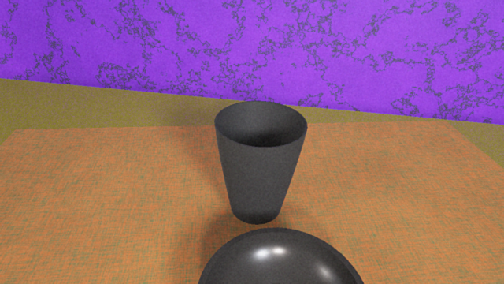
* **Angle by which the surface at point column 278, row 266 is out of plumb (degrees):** 54°
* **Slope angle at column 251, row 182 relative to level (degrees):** 82°
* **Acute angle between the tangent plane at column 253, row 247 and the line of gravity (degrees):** 28°
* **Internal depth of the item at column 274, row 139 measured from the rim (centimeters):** 9.7 cm
